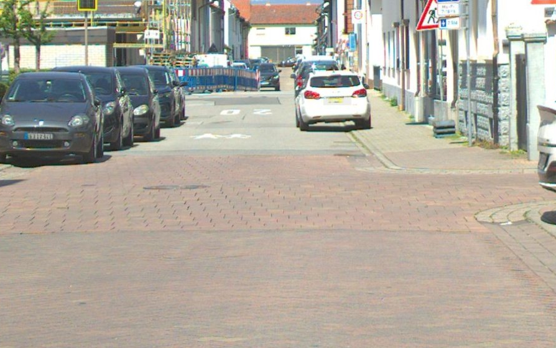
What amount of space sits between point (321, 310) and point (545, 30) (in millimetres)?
21090

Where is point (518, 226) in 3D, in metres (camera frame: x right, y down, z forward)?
(2.36, 0.51, 20.91)

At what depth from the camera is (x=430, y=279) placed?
15179mm

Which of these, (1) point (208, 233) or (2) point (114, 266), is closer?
(2) point (114, 266)

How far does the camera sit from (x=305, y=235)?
1926cm

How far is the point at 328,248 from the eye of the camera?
17.9m

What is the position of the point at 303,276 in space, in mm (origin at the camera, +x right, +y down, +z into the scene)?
(187, 732, 15492)

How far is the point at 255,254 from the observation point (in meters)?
17.3

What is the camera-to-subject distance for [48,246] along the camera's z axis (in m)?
18.5

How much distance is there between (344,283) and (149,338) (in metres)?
3.33

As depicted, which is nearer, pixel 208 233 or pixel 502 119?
pixel 208 233

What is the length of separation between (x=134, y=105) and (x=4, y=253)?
74.2 feet

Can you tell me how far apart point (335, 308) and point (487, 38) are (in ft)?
93.8

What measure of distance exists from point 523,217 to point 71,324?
32.6ft

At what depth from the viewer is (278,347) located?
11364mm

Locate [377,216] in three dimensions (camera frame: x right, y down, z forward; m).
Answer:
(1.00, 0.43, 21.48)

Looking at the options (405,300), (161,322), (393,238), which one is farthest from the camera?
(393,238)

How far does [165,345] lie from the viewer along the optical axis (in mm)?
11491

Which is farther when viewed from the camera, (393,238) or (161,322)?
(393,238)

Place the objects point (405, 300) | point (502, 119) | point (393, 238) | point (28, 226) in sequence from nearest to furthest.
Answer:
point (405, 300), point (393, 238), point (28, 226), point (502, 119)

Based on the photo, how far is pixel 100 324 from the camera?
12.6m

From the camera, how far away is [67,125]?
34.4 m

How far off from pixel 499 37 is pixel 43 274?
952 inches
